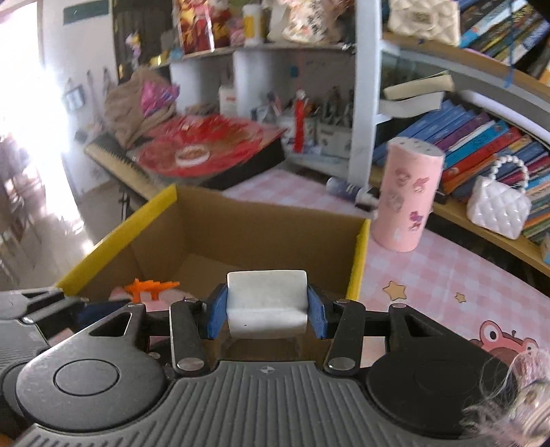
Point to a white block. Not visible? Then just say "null".
Answer: [267, 301]
At which pixel can you see the pink checked table, and how far away, in inches? Not visible? Then just say "null".
Answer: [447, 275], 12.5 in
